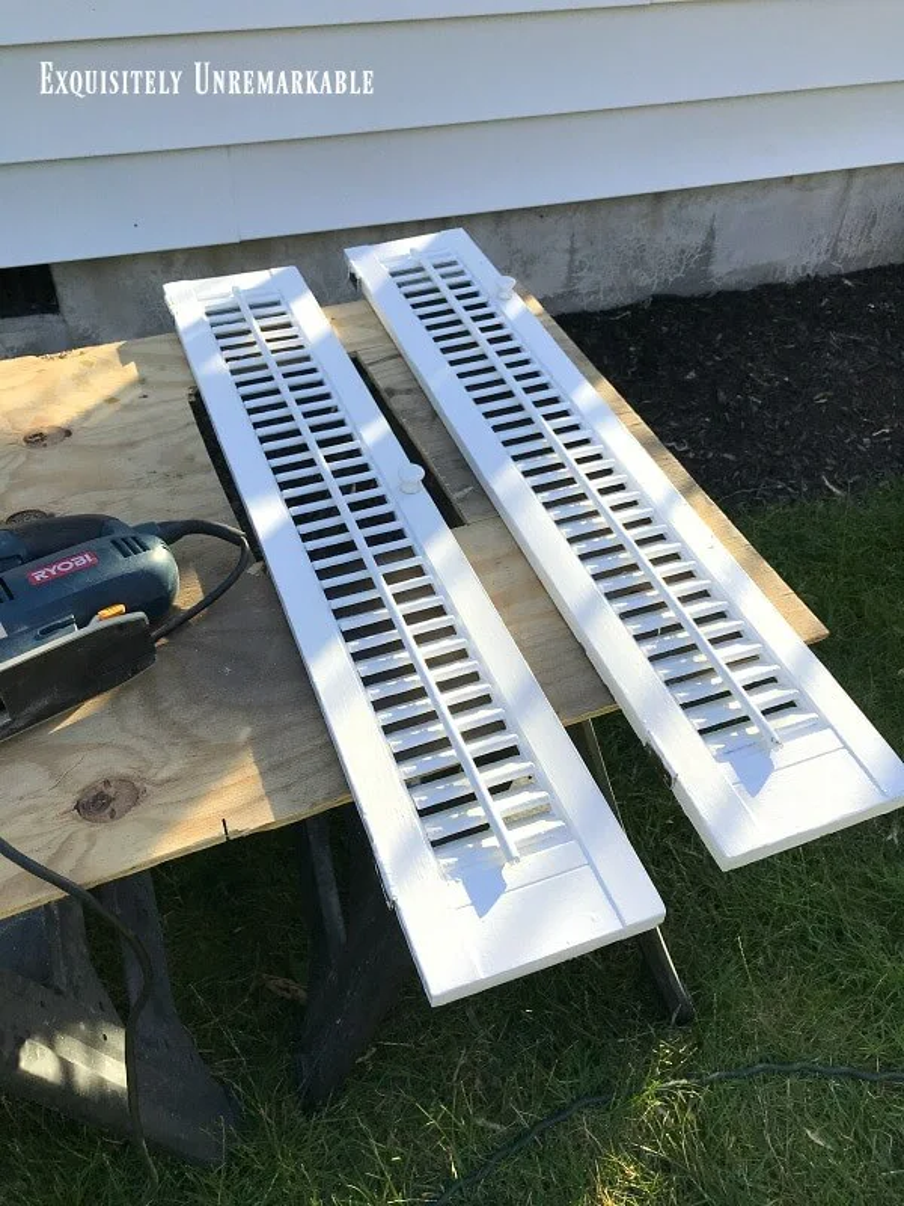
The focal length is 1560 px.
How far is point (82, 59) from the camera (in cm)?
198.7
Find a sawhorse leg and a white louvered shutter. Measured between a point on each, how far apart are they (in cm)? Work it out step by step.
Sawhorse leg: pixel (648, 938), depth ≈ 166.2 cm
White louvered shutter: pixel (407, 655), depth ≈ 130.1 cm
Difference in the image plane ≈ 39.8 cm
Depth difference = 166.2 - 130.1 = 36.1 cm
Distance = √(difference in the image plane² + depth difference²) = √(39.8² + 36.1²) = 53.7 cm
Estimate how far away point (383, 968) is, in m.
1.451
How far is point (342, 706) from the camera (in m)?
1.258
